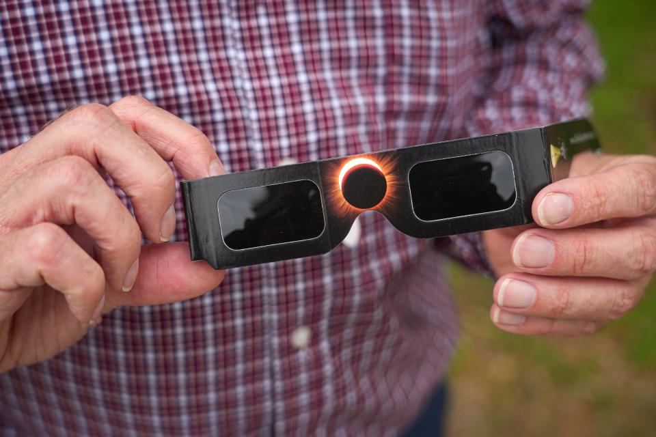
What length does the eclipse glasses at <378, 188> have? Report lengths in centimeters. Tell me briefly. 16.0 cm or so.
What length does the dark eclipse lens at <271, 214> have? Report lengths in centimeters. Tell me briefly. 3.9 cm or so.
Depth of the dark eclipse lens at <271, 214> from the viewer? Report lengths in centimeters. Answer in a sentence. The depth is 29.3 cm.
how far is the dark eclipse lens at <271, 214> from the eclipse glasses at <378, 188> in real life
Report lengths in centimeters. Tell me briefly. Best guess: 4.3 cm.
